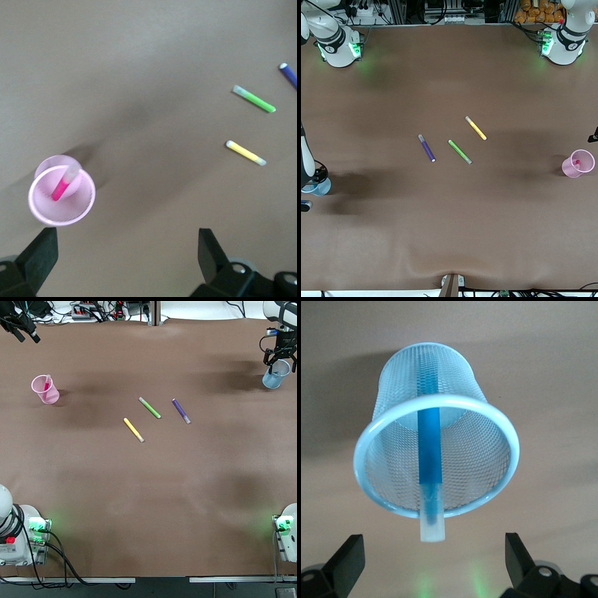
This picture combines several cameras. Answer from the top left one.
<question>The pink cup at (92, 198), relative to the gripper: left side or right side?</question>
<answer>left</answer>
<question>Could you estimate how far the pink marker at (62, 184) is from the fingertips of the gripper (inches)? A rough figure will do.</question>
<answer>9</answer>
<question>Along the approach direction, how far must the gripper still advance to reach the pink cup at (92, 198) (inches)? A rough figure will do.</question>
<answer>8</answer>
